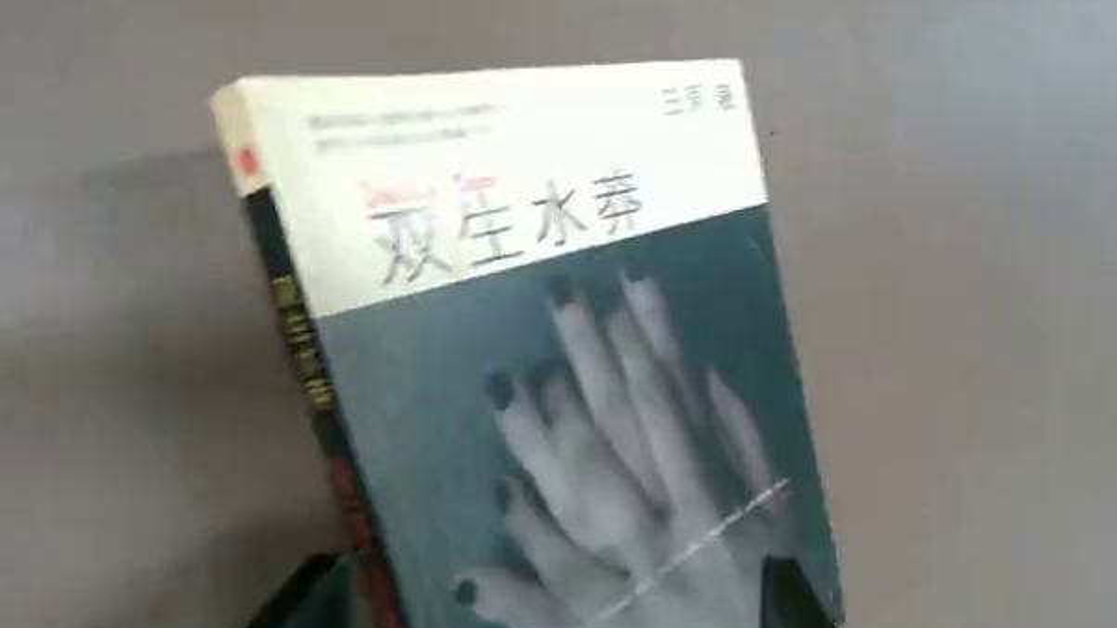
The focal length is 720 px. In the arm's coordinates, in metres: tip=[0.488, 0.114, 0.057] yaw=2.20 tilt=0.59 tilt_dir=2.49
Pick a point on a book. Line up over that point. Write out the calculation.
Book: pixel (523, 270)
Spot straight below the gripper: (517, 547)
Offset right in the picture ≈ 0.004 m
Offset up in the picture ≈ 0.069 m
Picture right, in the arm's axes = (cos(yaw), sin(yaw)) = (cos(2.20), sin(2.20)) = (-0.589, 0.808)
Picture up, in the arm's axes = (-sin(yaw), cos(yaw)) = (-0.808, -0.589)
Move = offset right · picture right + offset up · picture up = 0.004 · (-0.589, 0.808) + 0.069 · (-0.808, -0.589) = (-0.058, -0.037) m
Target = tip + move = (0.488, 0.114) + (-0.058, -0.037) = (0.430, 0.077) m
Length of the move = √((-0.058)² + (-0.037)²) = 0.069 m
Lined up before the move (within 0.02 m)? 0.069 ≥ 0.02, so no
